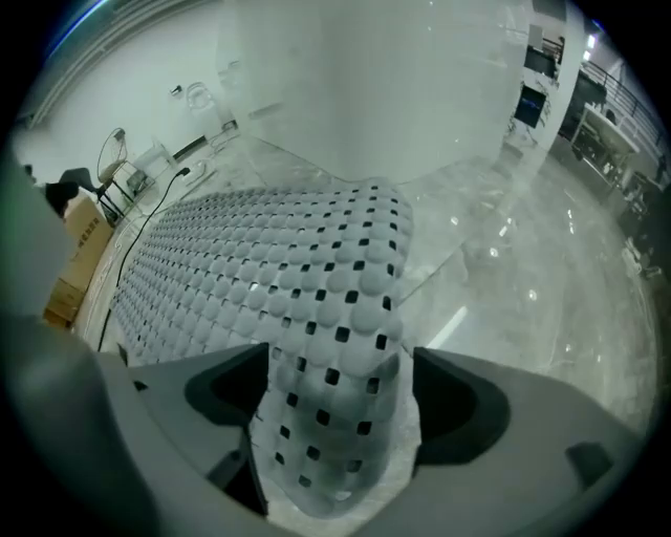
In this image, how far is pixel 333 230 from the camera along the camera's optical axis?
176 mm

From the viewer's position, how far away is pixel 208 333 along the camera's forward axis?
0.136 metres

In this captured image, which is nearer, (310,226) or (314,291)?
(314,291)

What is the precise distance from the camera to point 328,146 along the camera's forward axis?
0.704 ft

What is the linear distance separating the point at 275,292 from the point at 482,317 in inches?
8.01

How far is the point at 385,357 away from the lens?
0.105m

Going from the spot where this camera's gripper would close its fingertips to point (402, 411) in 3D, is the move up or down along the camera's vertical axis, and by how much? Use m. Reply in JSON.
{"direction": "down", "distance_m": 0.051}

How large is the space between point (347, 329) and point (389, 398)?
6.0 cm

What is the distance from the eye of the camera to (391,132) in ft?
0.525

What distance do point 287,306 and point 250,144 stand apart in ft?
2.584

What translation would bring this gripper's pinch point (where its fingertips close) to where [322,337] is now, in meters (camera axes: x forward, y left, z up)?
(0.011, 0.005, 0.003)

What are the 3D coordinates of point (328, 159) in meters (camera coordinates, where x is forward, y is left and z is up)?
(0.239, 0.016, 0.194)

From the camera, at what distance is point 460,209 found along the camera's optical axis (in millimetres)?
188

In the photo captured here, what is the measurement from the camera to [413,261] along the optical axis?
156mm

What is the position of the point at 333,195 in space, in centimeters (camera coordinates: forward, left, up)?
(21.8, 0.6, 11.3)

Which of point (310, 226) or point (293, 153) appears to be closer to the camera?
point (310, 226)

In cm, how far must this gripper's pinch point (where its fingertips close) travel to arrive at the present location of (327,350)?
0.8

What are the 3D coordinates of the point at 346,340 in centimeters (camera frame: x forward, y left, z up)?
(11.5, -0.7, -5.2)

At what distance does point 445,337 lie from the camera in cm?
11.5

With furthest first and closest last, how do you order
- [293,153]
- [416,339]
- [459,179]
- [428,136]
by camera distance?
[293,153], [459,179], [428,136], [416,339]

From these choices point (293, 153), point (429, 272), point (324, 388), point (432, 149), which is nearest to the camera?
point (324, 388)

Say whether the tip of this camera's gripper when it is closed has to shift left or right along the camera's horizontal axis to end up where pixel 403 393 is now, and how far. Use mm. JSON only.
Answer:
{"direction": "right", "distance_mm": 57}

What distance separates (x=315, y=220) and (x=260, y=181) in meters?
0.211

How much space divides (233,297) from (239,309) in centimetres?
1.9

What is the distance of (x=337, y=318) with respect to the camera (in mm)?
123

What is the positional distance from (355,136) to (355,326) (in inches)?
8.95

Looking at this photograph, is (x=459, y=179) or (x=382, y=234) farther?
(x=459, y=179)
